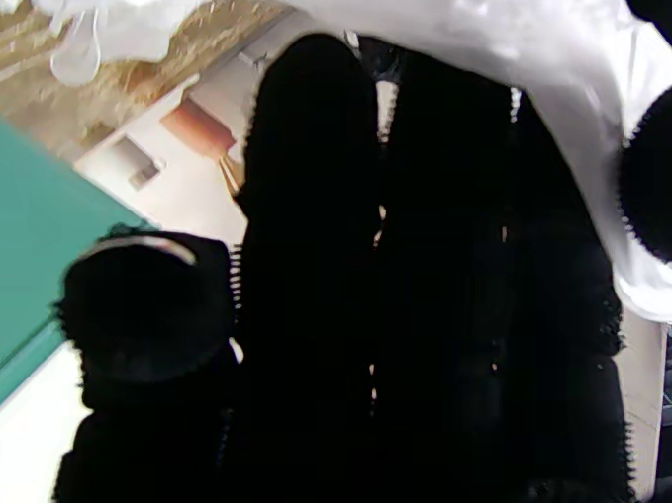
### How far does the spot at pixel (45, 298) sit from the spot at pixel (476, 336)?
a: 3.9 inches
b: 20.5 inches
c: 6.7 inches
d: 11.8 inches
d

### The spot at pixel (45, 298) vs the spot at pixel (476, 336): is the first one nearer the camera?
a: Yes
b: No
b

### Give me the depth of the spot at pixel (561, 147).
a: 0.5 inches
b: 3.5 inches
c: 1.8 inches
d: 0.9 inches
b

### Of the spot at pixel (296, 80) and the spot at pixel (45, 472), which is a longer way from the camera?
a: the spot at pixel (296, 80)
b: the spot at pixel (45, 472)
b

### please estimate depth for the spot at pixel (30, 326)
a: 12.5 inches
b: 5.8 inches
a

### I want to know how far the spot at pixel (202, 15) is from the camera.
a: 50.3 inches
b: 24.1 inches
b

